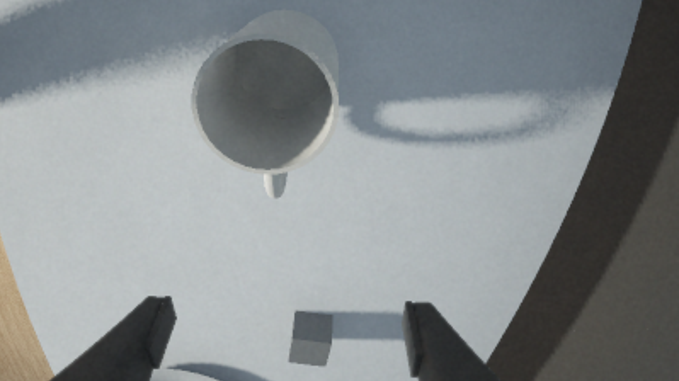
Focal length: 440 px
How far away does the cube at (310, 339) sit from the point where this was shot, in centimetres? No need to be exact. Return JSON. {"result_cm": 41}
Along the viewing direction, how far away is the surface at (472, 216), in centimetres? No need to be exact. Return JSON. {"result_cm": 38}
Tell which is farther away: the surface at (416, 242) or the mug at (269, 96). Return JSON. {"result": "surface at (416, 242)"}
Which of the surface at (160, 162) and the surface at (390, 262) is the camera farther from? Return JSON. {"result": "surface at (390, 262)"}
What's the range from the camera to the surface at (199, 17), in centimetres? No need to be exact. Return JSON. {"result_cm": 30}
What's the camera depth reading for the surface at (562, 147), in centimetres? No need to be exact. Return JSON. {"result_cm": 35}
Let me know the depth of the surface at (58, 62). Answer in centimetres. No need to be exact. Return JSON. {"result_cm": 31}
